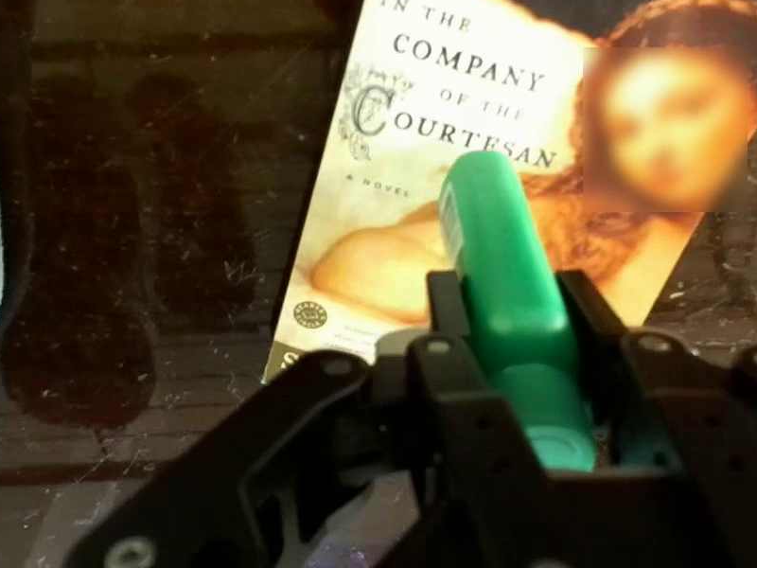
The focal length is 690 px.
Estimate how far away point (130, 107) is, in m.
0.238
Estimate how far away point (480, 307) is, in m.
0.145
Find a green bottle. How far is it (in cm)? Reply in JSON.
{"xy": [499, 227], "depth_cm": 16.4}
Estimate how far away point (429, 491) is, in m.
0.107
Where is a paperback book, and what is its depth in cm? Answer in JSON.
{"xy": [474, 77], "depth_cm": 20.9}
